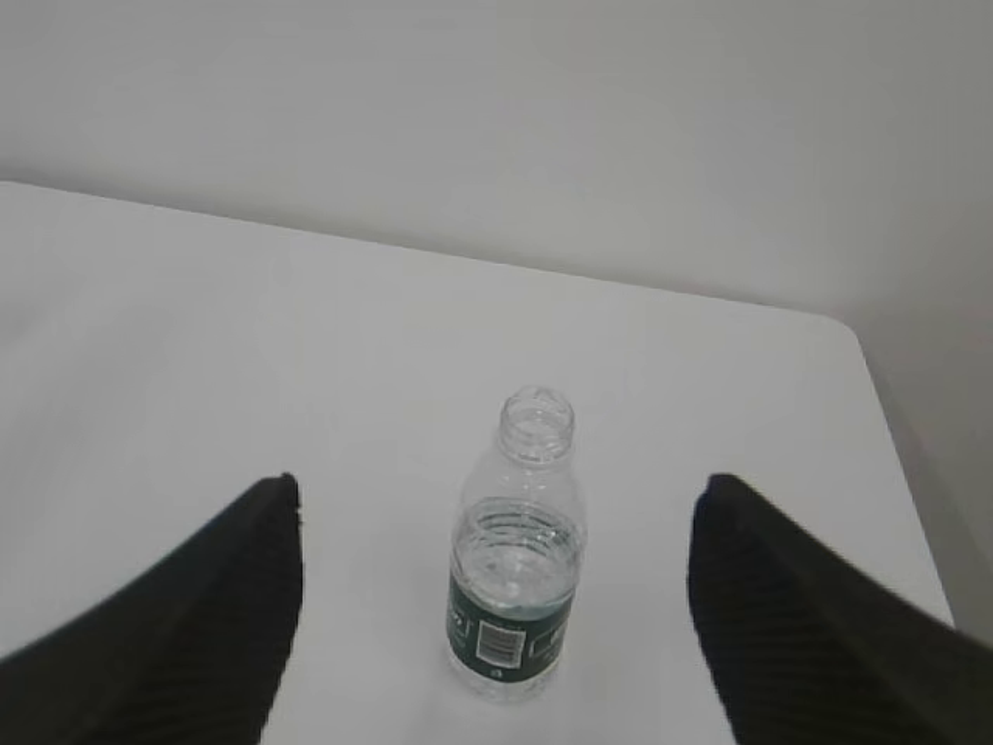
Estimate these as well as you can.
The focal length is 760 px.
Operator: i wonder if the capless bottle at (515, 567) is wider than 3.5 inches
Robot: No.
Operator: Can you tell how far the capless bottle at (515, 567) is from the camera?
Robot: Roughly 32.1 centimeters.
